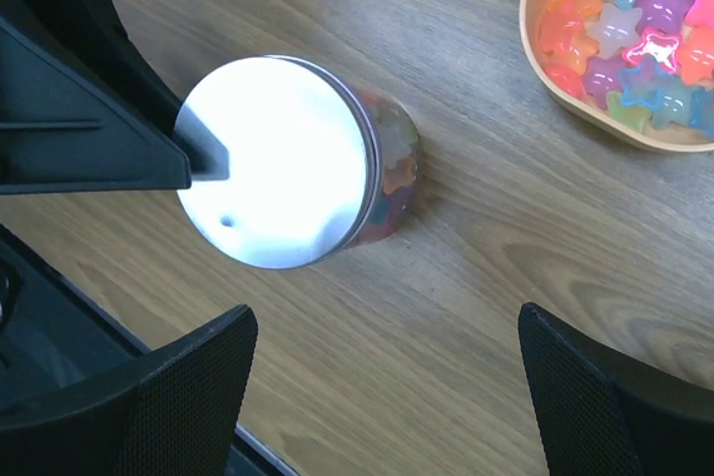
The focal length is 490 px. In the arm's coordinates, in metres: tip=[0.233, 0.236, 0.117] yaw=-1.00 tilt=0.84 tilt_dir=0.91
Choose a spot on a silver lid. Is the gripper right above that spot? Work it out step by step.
Silver lid: at (282, 197)
Where the gripper would land: (465, 271)
Error right in the picture ≈ -0.051 m
Error up in the picture ≈ 0.036 m
Picture right, in the arm's axes = (cos(yaw), sin(yaw)) = (cos(-1.00), sin(-1.00)) = (0.540, -0.841)
Picture up, in the arm's axes = (-sin(yaw), cos(yaw)) = (0.841, 0.540)
Move = error right * picture right + error up * picture up = -0.051 * (0.540, -0.841) + 0.036 * (0.841, 0.540) = (0.003, 0.062) m
Goal = tip + move = (0.233, 0.236) + (0.003, 0.062) = (0.236, 0.298) m
Distance to move = sqrt(0.003^2 + 0.062^2) = 0.062 m
Lined up (within 0.02 m)? 0.062 >= 0.02, so no
